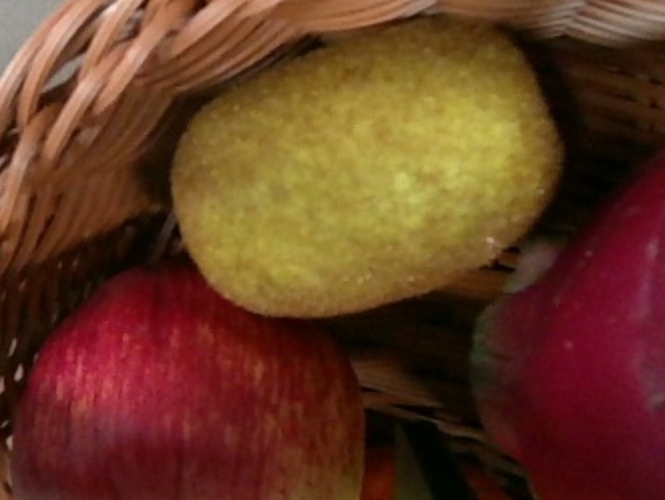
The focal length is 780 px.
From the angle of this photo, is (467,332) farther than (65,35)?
Yes

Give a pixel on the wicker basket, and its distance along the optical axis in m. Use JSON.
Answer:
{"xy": [95, 81], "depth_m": 0.112}

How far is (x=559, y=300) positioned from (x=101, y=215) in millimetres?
88

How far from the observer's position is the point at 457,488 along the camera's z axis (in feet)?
0.434

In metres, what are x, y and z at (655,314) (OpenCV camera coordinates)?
(0.043, 0.008, 0.112)

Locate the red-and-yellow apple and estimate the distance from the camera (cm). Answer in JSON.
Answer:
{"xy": [185, 436], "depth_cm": 13.6}

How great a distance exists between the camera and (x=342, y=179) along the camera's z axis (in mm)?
120

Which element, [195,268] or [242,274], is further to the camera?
[195,268]

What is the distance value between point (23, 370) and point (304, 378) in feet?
0.211

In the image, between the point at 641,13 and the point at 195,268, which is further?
the point at 195,268

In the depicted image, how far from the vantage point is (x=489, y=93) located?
0.121 m

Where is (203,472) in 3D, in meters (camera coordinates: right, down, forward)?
(-0.023, 0.038, 0.137)

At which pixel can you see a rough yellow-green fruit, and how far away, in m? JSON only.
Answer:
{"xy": [364, 163], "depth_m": 0.119}

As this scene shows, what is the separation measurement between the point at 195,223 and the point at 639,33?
87 millimetres

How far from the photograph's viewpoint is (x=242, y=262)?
12.9 cm

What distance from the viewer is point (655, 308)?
113mm

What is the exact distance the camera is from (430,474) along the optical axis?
137mm

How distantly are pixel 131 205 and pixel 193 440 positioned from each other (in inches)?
2.12

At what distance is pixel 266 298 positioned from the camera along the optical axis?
5.24 inches

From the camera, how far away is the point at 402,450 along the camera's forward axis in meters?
0.151
